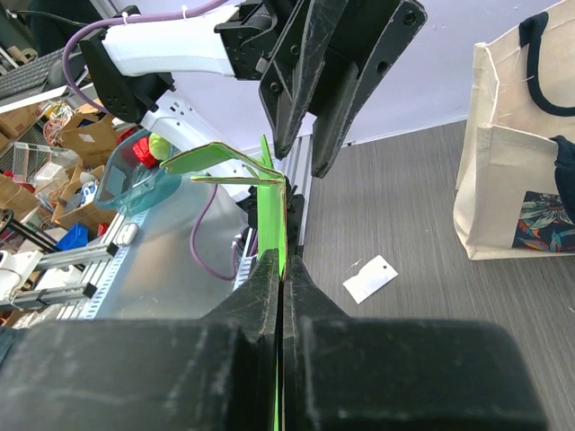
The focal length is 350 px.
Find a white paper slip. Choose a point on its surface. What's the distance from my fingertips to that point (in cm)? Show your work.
Where the fingertips would meet: at (282, 257), depth ≈ 14.9 cm
White paper slip: at (375, 273), depth ≈ 55.8 cm
Ahead = object depth − fingertip depth = 55.8 − 14.9 = 40.9 cm
Right of the fingertips ≈ 14.1 cm
Down from the fingertips ≈ 7.4 cm
Straight-line distance = √(ahead² + right² + down²) = √(40.9² + 14.1² + 7.4²) = 43.9 cm
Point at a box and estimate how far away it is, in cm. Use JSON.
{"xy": [88, 215], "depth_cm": 235.5}
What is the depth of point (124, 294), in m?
0.764
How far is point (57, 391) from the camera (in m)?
0.030
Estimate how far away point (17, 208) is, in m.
2.375
